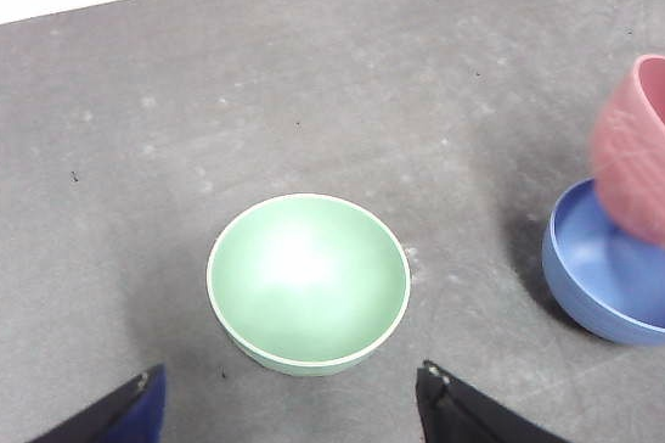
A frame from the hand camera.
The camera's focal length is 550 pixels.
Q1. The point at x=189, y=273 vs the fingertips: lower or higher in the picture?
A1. higher

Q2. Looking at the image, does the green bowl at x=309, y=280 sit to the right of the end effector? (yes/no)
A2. yes

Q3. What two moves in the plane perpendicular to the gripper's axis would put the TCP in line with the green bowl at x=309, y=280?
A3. right 0.6 inches and down 4.2 inches

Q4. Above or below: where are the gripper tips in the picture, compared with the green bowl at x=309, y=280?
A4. below

